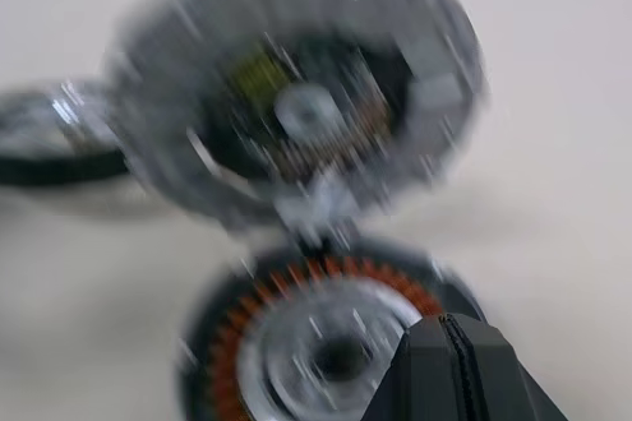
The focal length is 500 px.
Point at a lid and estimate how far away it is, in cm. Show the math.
Location: (293, 97)
Edge pixels: (120, 100), (475, 100)
Size in pixels = 475 - 120 = 355 px
Actual size ≈ 8.9 cm
Distance from the camera = focal length * actual size / size in pixels = 500 * 8.9 / 355 = 12.5 cm
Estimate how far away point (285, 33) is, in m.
0.11
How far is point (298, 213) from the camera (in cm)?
16.1
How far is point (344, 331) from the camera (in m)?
0.16
